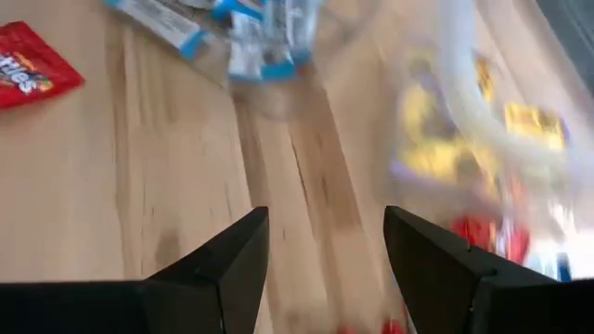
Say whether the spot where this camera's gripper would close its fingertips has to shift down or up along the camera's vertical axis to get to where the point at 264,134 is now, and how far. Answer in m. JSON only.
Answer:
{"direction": "up", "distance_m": 0.048}

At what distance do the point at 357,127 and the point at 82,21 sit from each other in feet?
0.886

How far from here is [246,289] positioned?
0.249 ft

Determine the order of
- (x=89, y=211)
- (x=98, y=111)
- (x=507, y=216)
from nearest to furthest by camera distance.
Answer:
(x=89, y=211) < (x=98, y=111) < (x=507, y=216)

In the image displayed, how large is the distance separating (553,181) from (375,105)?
0.195m

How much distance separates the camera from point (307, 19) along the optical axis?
294mm

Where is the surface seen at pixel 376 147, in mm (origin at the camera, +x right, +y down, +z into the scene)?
(67, -18, 277)

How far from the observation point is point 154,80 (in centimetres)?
26.3

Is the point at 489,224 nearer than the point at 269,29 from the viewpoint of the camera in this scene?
Yes

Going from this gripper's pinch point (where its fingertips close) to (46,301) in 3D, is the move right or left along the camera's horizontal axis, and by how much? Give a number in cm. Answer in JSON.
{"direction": "left", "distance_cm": 4.1}

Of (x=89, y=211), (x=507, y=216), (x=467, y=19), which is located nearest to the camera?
(x=89, y=211)

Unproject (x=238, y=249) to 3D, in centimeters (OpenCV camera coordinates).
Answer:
(-1.6, 2.0, 7.2)

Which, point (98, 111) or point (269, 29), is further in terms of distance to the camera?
point (269, 29)

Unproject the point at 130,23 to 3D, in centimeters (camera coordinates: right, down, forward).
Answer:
(-16.1, -13.4, 27.8)

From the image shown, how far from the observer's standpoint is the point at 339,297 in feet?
0.752

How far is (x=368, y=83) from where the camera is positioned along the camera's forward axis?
0.301 meters

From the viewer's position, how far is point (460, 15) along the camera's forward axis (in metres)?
0.358

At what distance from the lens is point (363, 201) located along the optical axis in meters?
0.258

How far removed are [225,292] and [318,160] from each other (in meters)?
0.207

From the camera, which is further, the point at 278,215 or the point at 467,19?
the point at 467,19

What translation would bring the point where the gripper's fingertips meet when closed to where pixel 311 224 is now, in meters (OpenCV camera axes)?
(-0.004, 0.028, 0.135)

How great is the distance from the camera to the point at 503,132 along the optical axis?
0.294m

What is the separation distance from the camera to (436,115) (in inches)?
9.97

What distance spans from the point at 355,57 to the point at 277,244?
0.662 feet

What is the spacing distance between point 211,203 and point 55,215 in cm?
10.9

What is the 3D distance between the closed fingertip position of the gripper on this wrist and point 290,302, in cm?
14.1

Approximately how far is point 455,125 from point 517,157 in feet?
0.278
